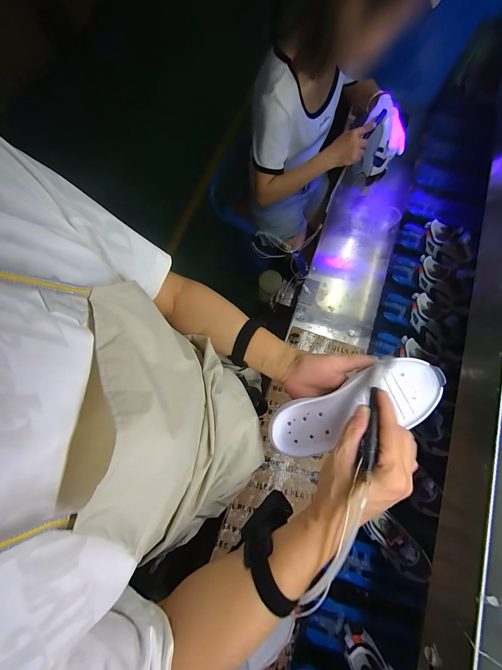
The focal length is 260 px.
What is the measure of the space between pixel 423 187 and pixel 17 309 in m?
1.130

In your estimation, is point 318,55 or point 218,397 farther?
point 318,55

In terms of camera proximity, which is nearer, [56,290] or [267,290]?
[56,290]

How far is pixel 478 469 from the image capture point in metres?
0.588

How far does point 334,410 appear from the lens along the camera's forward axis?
1.135ft

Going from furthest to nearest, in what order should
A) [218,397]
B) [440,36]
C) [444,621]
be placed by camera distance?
1. [440,36]
2. [444,621]
3. [218,397]

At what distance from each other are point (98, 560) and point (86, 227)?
27.6 cm

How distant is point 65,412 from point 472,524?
784 mm

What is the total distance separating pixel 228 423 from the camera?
13.06 inches

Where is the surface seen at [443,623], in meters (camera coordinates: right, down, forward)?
(0.392, 0.586, 0.498)

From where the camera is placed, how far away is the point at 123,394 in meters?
0.201

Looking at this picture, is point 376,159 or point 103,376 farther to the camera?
point 376,159

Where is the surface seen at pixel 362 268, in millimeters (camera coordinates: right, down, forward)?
(346, -201, 791)

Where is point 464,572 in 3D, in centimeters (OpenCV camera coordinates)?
(43.9, 48.7, 50.6)

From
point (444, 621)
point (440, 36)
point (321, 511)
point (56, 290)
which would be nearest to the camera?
point (56, 290)

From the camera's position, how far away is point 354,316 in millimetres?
748

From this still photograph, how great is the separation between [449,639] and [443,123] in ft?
4.827

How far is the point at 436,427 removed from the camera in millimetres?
604

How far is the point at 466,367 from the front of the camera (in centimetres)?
70.1

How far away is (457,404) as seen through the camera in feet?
2.232

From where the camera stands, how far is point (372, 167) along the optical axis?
805 mm

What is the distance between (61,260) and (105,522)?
0.645 ft

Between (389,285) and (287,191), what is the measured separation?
42.5cm
